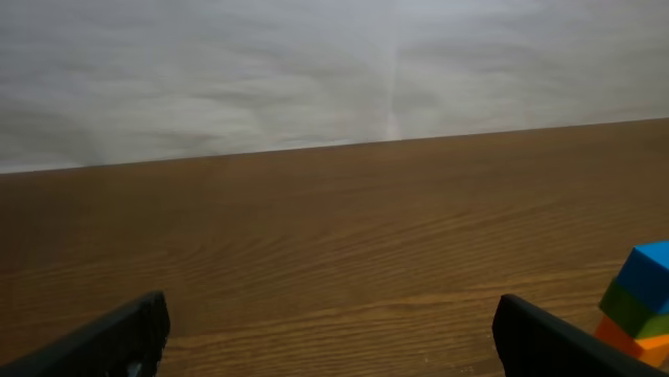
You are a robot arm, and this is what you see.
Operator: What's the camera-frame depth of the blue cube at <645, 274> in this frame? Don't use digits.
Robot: Twenty centimetres.
